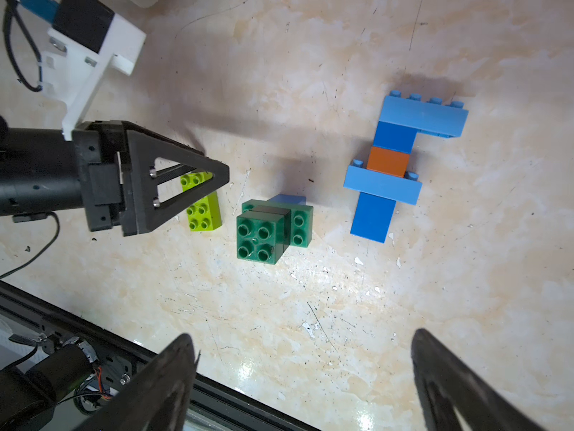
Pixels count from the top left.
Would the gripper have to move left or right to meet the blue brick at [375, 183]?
right
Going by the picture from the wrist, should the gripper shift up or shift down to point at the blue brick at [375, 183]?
up
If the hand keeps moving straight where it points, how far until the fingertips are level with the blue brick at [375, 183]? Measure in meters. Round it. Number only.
0.14
